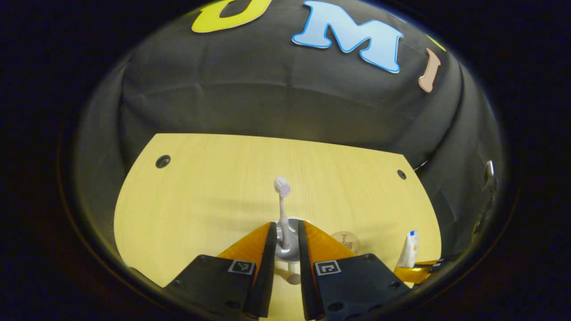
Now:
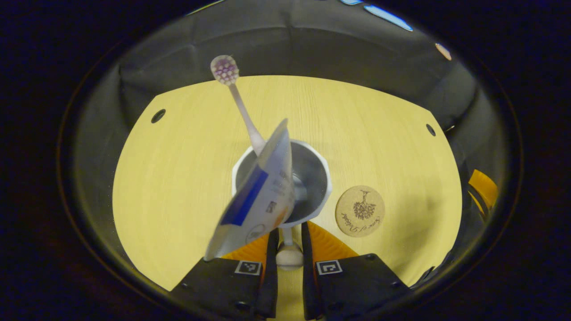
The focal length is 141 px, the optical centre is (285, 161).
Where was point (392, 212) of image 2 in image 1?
hidden
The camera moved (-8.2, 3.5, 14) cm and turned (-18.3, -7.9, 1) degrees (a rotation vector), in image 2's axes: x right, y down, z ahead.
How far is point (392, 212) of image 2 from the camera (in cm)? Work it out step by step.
Match in image 1: hidden, so can't triangulate
Depth by eye ≈ 17.6 cm
